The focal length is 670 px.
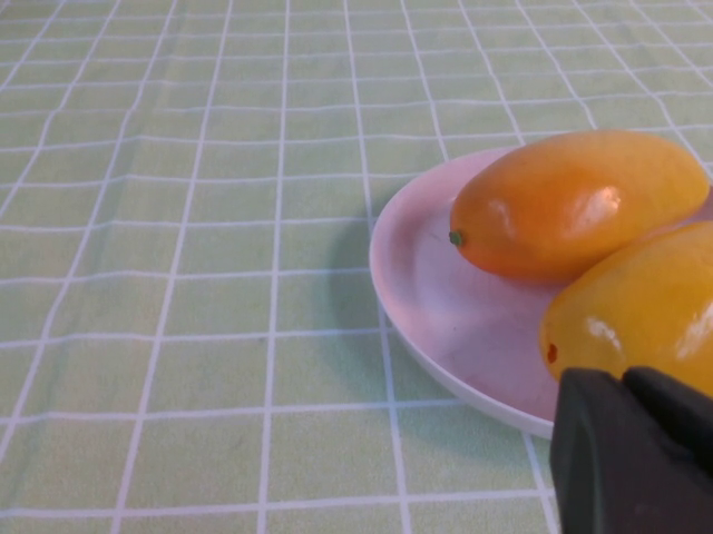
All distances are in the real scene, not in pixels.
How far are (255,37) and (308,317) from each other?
0.982 feet

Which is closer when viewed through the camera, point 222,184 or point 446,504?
point 446,504

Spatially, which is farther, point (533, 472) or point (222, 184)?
point (222, 184)

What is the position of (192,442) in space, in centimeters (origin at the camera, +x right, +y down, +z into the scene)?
(-5.8, 6.1, 24.7)

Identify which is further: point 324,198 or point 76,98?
point 76,98

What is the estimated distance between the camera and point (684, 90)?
16.85 inches

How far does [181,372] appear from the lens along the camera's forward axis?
0.891ft

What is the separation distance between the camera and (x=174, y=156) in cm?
39.0

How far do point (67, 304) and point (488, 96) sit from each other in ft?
0.921

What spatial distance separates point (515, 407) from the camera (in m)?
0.253

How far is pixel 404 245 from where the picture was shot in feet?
1.048

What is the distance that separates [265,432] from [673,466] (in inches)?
7.39

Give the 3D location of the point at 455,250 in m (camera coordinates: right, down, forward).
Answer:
(0.048, -0.012, 0.316)

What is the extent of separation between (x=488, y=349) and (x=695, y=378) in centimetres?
8.3

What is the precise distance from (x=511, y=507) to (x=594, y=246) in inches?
4.15

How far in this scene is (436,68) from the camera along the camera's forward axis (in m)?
0.463

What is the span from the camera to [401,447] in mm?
242

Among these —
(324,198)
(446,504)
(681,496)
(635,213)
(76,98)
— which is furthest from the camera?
(76,98)

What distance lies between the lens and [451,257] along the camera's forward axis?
31.2 cm

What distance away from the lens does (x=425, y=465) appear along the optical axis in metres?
0.237

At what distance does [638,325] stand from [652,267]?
2.5 cm

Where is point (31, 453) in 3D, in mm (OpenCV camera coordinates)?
(-116, 64, 246)

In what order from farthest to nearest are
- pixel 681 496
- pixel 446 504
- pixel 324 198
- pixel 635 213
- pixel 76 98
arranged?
pixel 76 98 > pixel 324 198 > pixel 635 213 > pixel 446 504 > pixel 681 496
